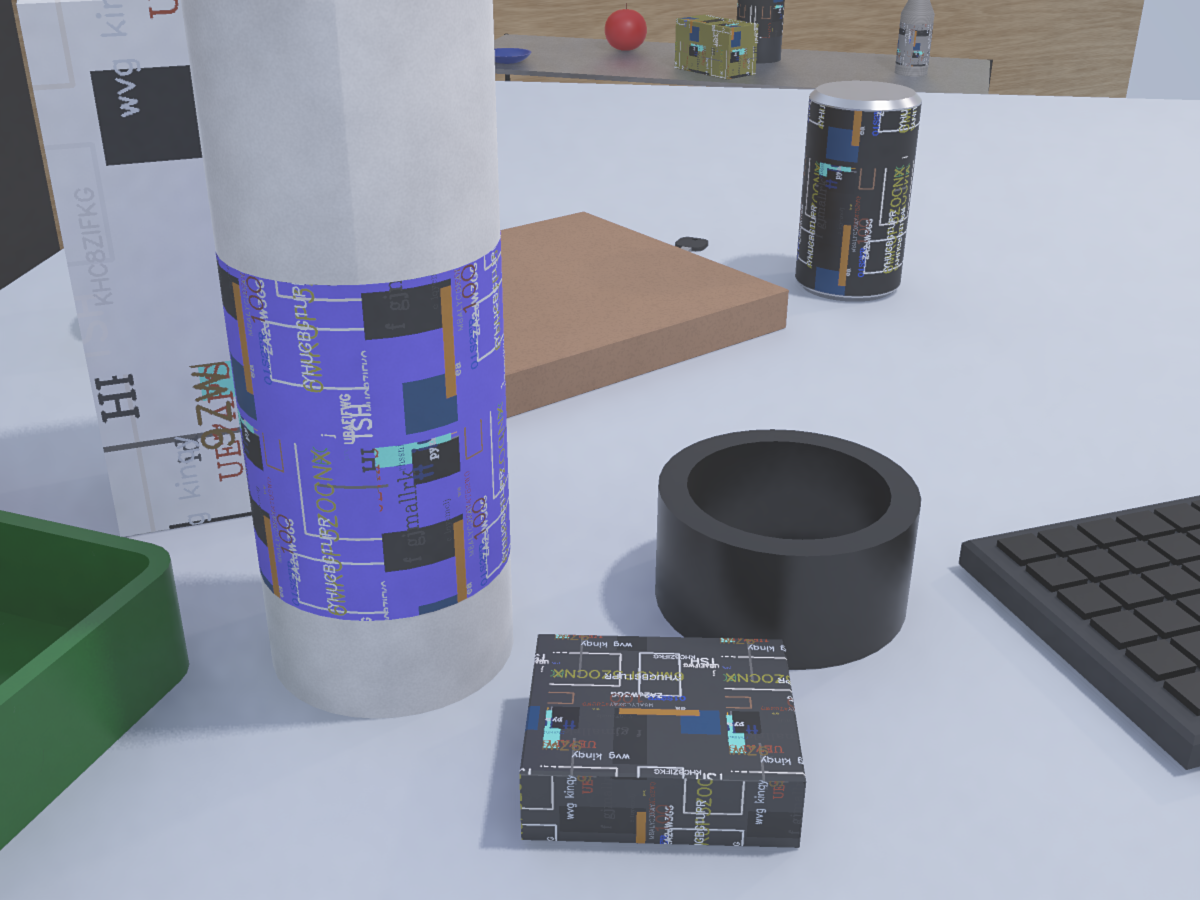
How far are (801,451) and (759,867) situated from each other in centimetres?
18.8

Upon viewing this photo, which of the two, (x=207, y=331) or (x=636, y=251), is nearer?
(x=207, y=331)

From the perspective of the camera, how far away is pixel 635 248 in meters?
0.803

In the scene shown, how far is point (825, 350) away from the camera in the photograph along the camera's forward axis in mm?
721

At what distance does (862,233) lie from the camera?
766 millimetres

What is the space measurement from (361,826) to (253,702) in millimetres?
76

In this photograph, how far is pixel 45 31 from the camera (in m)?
0.446

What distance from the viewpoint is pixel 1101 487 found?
1.906 ft

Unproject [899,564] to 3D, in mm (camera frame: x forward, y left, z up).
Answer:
(458, -107, -41)

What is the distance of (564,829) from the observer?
1.250ft

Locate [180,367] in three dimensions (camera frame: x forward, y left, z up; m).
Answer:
(0.515, 0.169, 0.033)

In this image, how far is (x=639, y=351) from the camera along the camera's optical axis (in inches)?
26.84

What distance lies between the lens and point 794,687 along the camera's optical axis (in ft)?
1.478

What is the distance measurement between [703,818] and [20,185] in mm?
1337

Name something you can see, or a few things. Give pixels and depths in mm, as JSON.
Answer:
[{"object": "box", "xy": [661, 742], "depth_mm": 383}, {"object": "key", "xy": [692, 244], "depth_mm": 878}]

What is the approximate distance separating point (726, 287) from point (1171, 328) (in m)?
0.264

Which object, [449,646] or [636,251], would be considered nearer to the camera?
[449,646]

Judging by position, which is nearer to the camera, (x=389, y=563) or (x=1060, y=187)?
(x=389, y=563)
